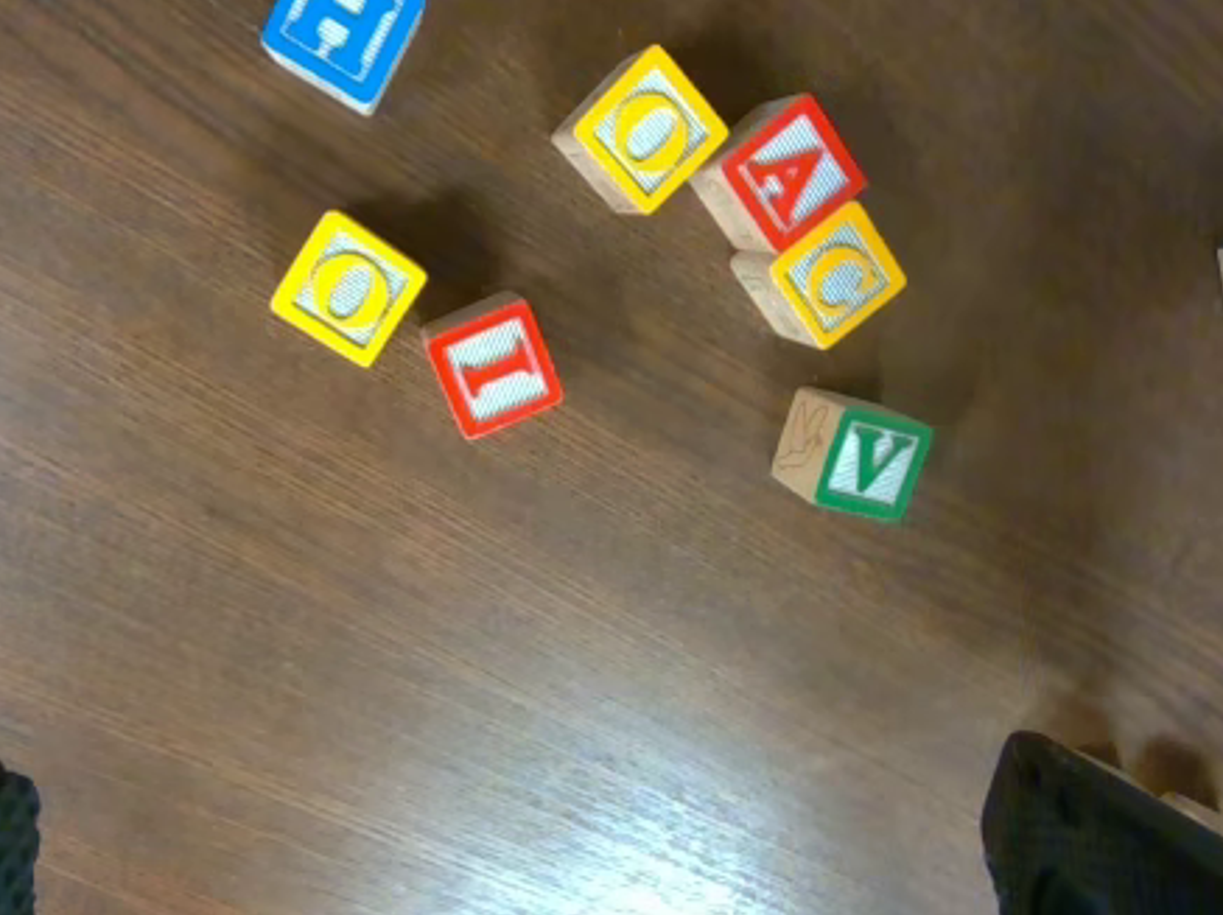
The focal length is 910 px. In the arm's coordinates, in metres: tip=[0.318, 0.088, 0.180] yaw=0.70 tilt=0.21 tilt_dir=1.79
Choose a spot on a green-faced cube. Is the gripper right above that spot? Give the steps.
Green-faced cube: pixel (852, 454)
Spot straight below the gripper: (418, 429)
Gap right in the picture ≈ 0.124 m
Gap up in the picture ≈ -0.002 m
Picture right, in the arm's axes = (cos(yaw), sin(yaw)) = (cos(0.70), sin(0.70)) = (0.765, 0.644)
Picture up, in the arm's axes = (-sin(yaw), cos(yaw)) = (-0.644, 0.765)
Move = gap right × picture right + gap up × picture up = 0.124 × (0.765, 0.644) + (-0.002) × (-0.644, 0.765) = (0.096, 0.078) m
New position = tip + move = (0.318, 0.088) + (0.096, 0.078) = (0.414, 0.166) m
Distance to move = √(0.096² + 0.078²) = 0.124 m
Lined up (within 0.02 m)? 0.124 ≥ 0.02, so no
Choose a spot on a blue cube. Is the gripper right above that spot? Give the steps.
Blue cube: pixel (342, 26)
Spot straight below the gripper: (418, 429)
Gap right in the picture ≈ -0.019 m
Gap up in the picture ≈ 0.106 m
Picture right, in the arm's axes = (cos(yaw), sin(yaw)) = (cos(0.70), sin(0.70)) = (0.765, 0.644)
Picture up, in the arm's axes = (-sin(yaw), cos(yaw)) = (-0.644, 0.765)
Move = gap right × picture right + gap up × picture up = -0.019 × (0.765, 0.644) + 0.106 × (-0.644, 0.765) = (-0.083, 0.069) m
New position = tip + move = (0.318, 0.088) + (-0.083, 0.069) = (0.235, 0.157) m
Distance to move = √((-0.083)² + 0.069²) = 0.108 m
Lined up (within 0.02 m)? 0.108 ≥ 0.02, so no
